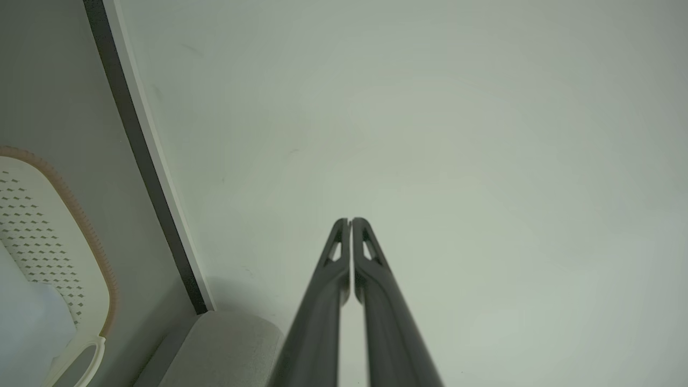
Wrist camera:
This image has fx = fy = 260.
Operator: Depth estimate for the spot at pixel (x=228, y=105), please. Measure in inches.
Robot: 21.7 inches
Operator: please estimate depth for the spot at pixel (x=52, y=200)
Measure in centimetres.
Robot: 31.4 centimetres
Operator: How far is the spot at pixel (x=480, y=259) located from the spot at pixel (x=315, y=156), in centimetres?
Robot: 53.9 centimetres
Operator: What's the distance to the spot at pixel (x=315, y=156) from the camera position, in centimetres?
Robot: 60.1 centimetres
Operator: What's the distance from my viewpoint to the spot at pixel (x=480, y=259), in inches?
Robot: 29.0 inches
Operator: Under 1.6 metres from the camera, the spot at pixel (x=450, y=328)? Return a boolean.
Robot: True
